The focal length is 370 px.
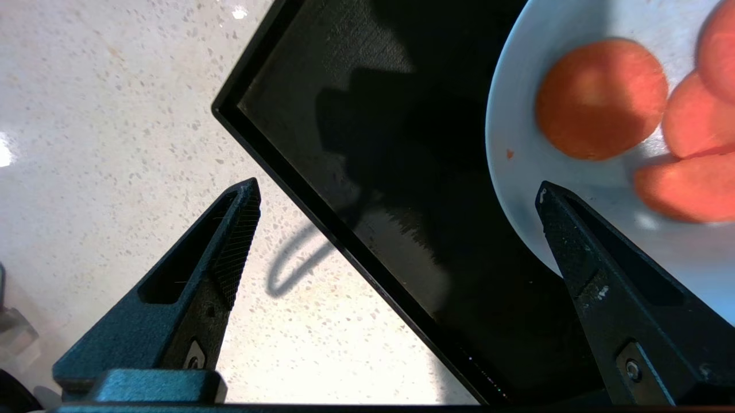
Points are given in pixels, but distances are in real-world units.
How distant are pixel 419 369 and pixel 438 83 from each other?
183 mm

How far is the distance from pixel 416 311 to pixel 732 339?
0.499ft

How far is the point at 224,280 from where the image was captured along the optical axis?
0.096 m

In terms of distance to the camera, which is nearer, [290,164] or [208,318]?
[208,318]

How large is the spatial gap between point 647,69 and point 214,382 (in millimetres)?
149

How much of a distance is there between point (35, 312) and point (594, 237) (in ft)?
1.836

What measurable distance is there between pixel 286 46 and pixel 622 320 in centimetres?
17.5

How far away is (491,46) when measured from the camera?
149 mm

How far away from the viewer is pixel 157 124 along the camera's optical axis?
0.804 feet

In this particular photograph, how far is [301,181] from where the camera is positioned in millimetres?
206

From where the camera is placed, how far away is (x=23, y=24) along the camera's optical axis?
25.3cm

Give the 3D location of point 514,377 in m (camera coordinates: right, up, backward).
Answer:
(0.082, -0.094, -0.207)

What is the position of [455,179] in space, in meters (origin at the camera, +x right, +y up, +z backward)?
(0.041, 0.015, -0.176)

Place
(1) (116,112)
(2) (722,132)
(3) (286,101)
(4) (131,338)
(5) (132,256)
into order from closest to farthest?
(4) (131,338) → (2) (722,132) → (3) (286,101) → (1) (116,112) → (5) (132,256)

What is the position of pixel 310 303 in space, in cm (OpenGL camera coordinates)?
(-4.0, -6.4, -25.9)

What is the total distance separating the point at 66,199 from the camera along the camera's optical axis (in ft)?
1.034

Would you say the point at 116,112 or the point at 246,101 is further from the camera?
the point at 116,112

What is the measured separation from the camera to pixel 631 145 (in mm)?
129

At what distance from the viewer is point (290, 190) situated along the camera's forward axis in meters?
0.200

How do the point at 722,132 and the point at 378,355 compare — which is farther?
the point at 378,355

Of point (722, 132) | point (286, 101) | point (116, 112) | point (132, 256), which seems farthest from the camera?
point (132, 256)

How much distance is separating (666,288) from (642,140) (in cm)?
7.2

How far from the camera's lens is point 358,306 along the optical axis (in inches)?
9.64
